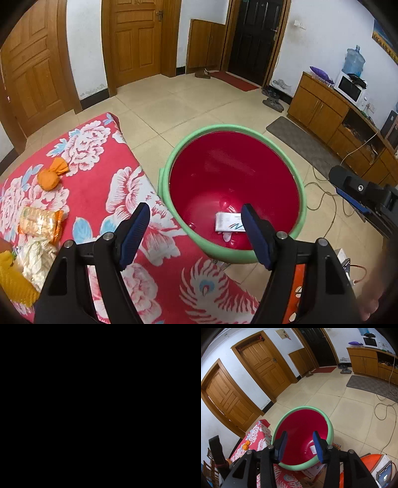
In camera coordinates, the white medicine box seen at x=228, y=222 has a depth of 0.392m.
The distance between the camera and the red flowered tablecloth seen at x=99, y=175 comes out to 0.188m.
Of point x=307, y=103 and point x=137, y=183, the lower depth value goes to point x=137, y=183.
